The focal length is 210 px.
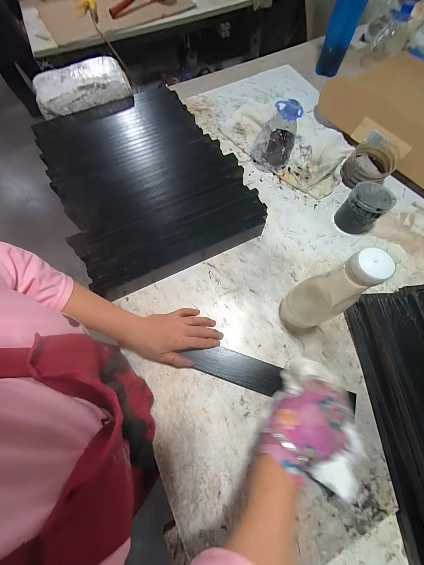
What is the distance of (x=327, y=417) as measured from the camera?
295 mm

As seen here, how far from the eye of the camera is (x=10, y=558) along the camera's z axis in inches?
4.64

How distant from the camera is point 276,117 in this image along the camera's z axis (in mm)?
494

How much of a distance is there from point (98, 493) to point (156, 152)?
629 millimetres

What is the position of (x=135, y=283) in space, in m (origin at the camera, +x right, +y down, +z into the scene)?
(-0.165, 0.002, 0.453)

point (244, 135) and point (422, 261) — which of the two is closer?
point (422, 261)

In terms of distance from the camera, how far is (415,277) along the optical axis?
46.3 cm

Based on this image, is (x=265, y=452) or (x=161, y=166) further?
(x=161, y=166)

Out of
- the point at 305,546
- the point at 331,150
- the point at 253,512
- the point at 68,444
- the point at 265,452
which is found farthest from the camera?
the point at 331,150

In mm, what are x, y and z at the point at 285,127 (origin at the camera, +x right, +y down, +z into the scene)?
(183, -385, 516)

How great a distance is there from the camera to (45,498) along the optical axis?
144 mm

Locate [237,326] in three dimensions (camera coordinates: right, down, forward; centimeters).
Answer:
(5.2, 8.9, 42.6)

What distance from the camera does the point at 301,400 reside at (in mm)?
313

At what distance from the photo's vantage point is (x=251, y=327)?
16.78 inches

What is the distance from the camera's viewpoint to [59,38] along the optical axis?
111.3 cm

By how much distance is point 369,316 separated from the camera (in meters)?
0.383

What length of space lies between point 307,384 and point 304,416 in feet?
0.165

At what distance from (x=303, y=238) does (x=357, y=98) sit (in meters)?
0.524

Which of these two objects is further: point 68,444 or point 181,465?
point 181,465

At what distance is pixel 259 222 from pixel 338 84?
0.533 metres

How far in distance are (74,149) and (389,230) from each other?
2.711 feet

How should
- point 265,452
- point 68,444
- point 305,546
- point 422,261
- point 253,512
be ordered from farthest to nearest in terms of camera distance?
point 422,261 > point 305,546 > point 265,452 > point 253,512 > point 68,444

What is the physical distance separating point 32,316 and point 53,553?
0.174 metres
